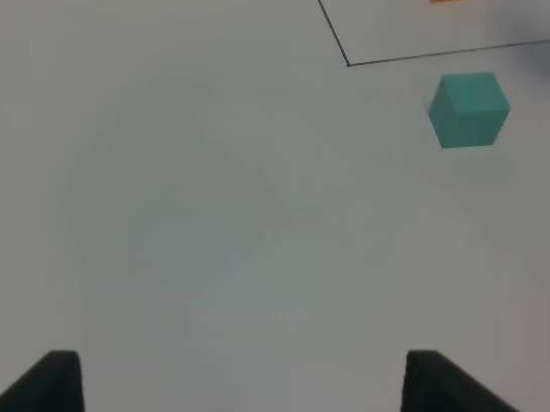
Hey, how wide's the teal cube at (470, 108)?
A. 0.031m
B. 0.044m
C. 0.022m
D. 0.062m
D. 0.062m
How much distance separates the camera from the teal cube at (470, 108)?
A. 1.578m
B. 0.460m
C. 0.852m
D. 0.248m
B. 0.460m
